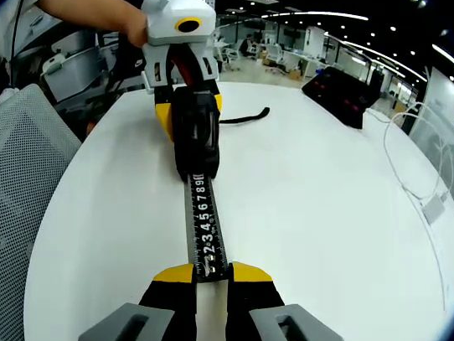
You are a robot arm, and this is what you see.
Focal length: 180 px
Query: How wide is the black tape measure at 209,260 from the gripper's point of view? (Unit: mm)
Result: 22 millimetres
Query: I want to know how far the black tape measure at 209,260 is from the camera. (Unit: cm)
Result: 11.4 centimetres
